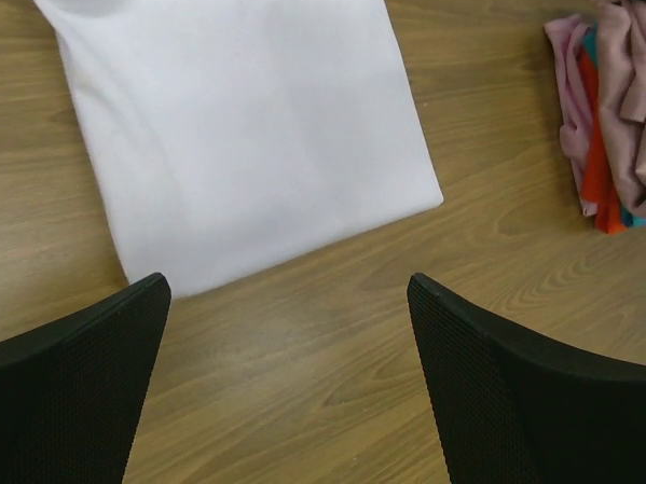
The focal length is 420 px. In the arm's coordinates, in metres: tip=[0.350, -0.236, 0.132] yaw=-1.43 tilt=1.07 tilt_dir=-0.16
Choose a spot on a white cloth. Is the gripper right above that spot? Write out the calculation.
White cloth: pixel (242, 95)
Going straight down, the gripper lands at: (206, 282)
Offset right in the picture ≈ 0.021 m
Offset up in the picture ≈ 0.117 m
Picture right, in the arm's axes = (cos(yaw), sin(yaw)) = (cos(-1.43), sin(-1.43)) = (0.140, -0.990)
Picture up, in the arm's axes = (-sin(yaw), cos(yaw)) = (0.990, 0.140)
Move = offset right · picture right + offset up · picture up = 0.021 · (0.140, -0.990) + 0.117 · (0.990, 0.140) = (0.119, -0.004) m
Target = tip + move = (0.350, -0.236) + (0.119, -0.004) = (0.469, -0.240) m
Length of the move = √(0.119² + (-0.004)²) = 0.119 m
Lined up (within 0.02 m)? 0.119 ≥ 0.02, so no
